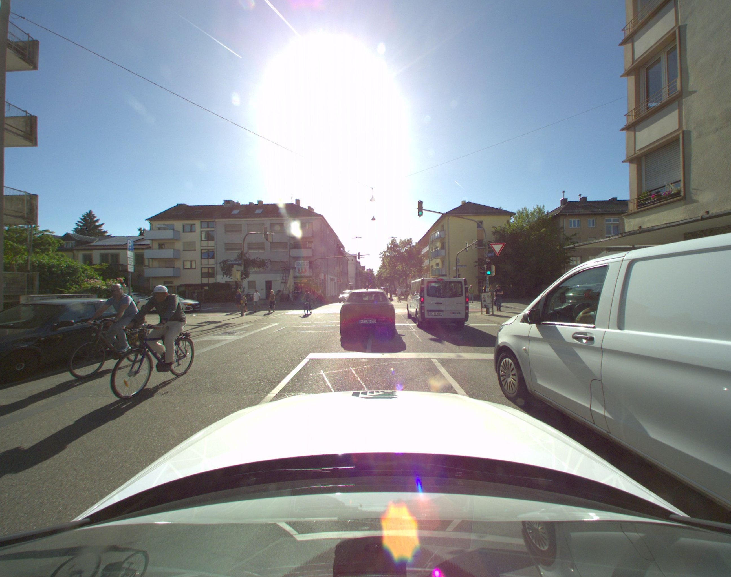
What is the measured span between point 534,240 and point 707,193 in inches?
1197

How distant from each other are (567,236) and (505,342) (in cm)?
4563

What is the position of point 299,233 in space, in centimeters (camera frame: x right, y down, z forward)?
(-1020, -762, 3932)

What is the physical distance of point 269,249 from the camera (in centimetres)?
4066

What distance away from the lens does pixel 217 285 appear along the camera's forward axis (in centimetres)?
3435

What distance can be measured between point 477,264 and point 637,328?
122ft

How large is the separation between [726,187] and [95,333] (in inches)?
557

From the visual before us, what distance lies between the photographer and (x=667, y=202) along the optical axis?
760cm

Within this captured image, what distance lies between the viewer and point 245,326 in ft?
40.4

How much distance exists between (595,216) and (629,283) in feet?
163

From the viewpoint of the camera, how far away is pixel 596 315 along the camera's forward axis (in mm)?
2436

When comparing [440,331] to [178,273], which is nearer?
[440,331]

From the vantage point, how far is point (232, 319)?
15.4 m

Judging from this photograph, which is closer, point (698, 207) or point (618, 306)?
point (618, 306)

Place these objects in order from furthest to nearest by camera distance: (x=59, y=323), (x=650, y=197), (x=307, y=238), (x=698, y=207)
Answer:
(x=307, y=238)
(x=650, y=197)
(x=698, y=207)
(x=59, y=323)

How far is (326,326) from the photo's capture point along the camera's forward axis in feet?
37.5

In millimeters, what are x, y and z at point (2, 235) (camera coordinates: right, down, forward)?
(-10867, -1502, 8065)

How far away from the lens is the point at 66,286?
423 inches

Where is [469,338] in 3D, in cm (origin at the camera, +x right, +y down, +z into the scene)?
(306, 157, 847)

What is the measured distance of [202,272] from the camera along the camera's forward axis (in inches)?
1632

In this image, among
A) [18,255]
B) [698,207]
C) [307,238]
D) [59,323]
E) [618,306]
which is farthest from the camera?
[307,238]

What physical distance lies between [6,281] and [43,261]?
3067 mm

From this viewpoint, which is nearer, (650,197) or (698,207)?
(698,207)
